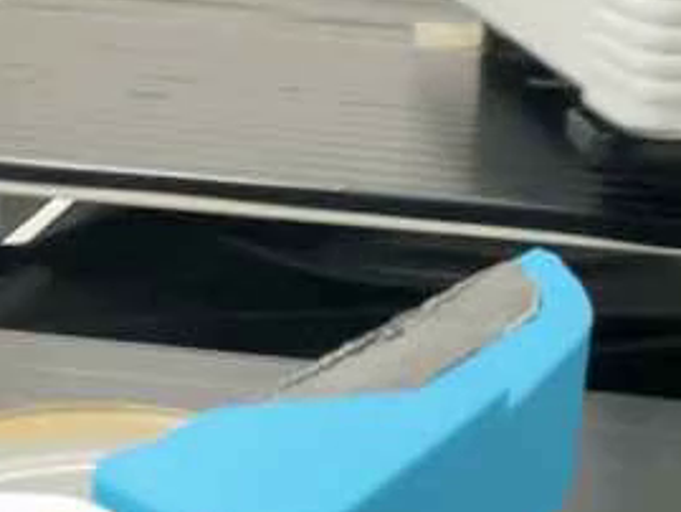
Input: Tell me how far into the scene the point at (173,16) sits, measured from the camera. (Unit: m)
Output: 0.757
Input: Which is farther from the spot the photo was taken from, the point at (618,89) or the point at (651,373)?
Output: point at (651,373)
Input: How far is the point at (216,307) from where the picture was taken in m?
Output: 0.787
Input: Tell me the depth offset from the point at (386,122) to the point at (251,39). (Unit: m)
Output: 0.179
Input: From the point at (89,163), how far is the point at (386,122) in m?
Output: 0.146
